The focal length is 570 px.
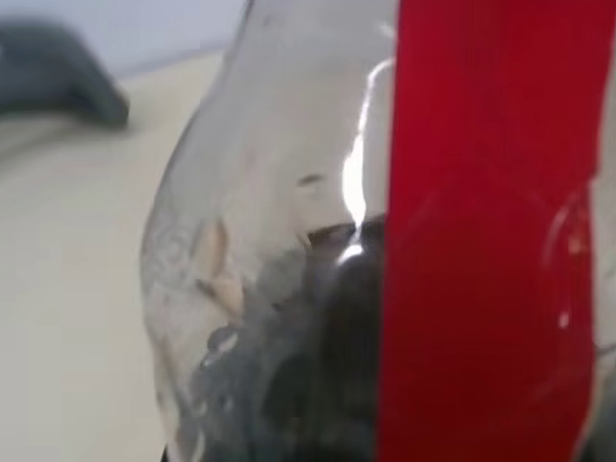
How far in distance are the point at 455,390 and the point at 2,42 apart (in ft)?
1.345

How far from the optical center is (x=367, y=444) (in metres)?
0.062

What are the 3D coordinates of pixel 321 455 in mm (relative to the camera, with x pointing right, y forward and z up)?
(2, 61, -24)

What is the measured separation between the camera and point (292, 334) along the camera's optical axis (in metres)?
0.085

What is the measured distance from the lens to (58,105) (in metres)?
0.422

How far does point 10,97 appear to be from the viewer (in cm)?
40.8

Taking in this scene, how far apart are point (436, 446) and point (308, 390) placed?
16 mm

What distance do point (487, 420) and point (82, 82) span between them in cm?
40.5

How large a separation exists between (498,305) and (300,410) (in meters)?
0.069

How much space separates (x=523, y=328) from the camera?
0.382 ft

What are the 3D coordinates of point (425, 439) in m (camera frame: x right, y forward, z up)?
(0.013, 0.062, -0.023)

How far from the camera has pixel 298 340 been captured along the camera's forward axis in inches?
3.29

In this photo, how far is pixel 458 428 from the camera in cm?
6.4

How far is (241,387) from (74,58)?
38.6cm

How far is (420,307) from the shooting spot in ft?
0.364

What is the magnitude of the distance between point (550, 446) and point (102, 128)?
1.456ft

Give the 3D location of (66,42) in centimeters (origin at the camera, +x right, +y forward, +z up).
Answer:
(-16.5, 39.4, 13.0)

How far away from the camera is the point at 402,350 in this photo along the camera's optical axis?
0.287 feet
